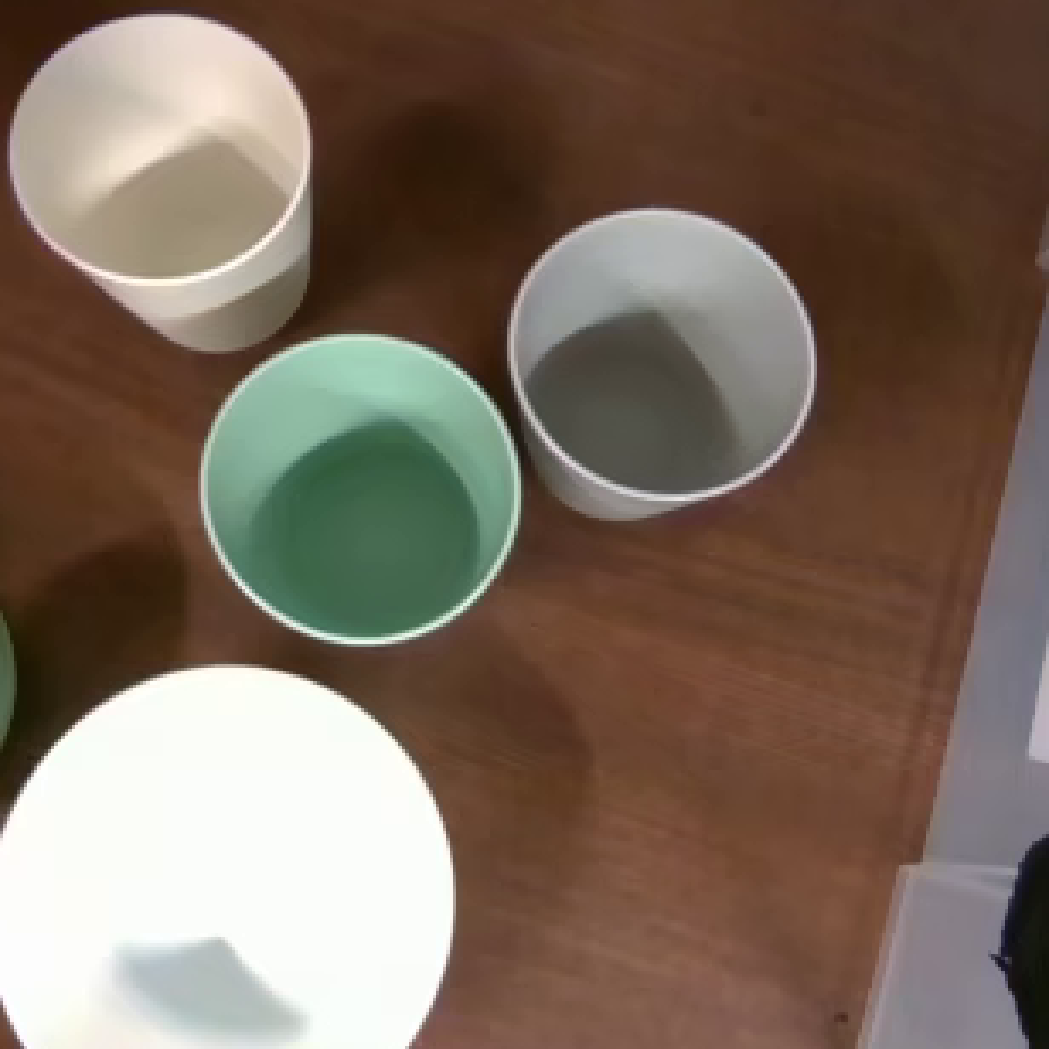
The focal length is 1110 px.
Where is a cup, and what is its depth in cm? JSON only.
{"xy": [161, 117], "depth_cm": 32.4}
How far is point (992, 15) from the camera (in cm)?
39.8
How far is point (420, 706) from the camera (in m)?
0.34
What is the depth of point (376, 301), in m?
0.37
